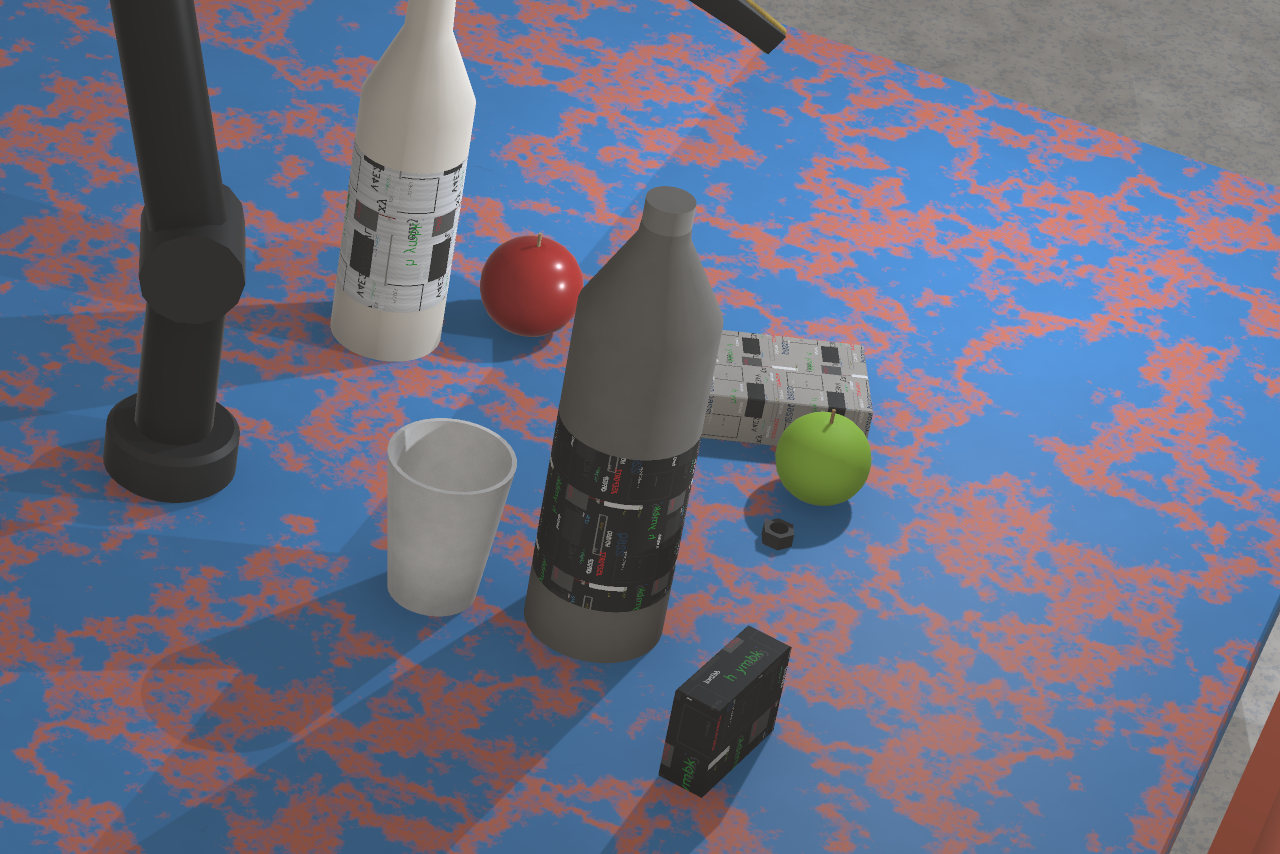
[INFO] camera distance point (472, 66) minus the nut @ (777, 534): 0.5 m
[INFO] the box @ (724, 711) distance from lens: 2.4 m
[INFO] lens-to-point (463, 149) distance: 2.7 m
